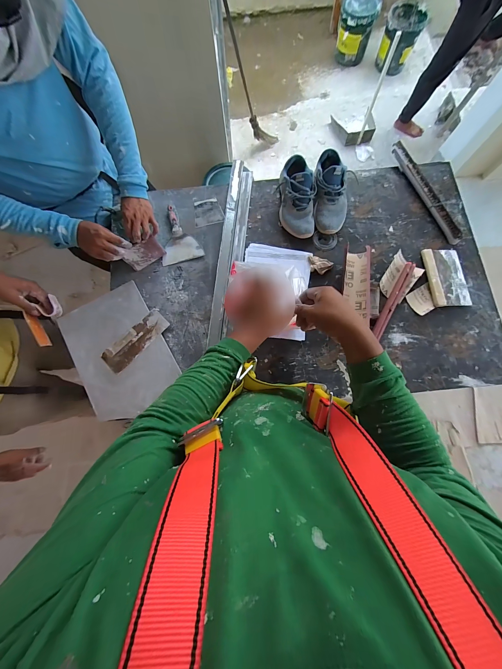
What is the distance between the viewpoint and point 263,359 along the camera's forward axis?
2.446 ft

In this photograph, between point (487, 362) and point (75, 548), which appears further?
point (487, 362)

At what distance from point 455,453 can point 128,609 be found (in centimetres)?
177.1

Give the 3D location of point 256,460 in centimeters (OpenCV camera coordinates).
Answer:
(0.7, 14.7, 28.3)

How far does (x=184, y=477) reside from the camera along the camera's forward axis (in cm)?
25.0

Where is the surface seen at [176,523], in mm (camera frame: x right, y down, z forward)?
(-61, 154, 200)

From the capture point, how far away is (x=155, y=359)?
74.8 centimetres

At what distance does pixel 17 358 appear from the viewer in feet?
2.341

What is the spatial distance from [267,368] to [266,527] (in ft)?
1.740

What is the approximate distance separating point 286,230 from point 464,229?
584mm

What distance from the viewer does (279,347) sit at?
76.0cm

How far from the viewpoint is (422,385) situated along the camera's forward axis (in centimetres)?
70.7

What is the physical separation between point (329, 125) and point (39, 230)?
2.347 meters

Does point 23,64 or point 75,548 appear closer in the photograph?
point 75,548

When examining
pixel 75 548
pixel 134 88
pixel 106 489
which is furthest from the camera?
pixel 134 88

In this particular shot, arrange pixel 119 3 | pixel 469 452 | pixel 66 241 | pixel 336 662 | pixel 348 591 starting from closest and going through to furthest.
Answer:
pixel 336 662, pixel 348 591, pixel 66 241, pixel 119 3, pixel 469 452

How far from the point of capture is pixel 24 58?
47.0 centimetres

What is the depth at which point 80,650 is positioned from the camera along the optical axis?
13.6 cm

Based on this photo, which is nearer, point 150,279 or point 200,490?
point 200,490

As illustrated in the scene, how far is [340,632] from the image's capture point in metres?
0.146

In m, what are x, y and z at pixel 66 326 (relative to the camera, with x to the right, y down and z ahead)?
(-0.562, -0.023, 0.745)

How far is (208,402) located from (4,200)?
26.59 inches

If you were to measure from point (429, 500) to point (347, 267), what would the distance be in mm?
678
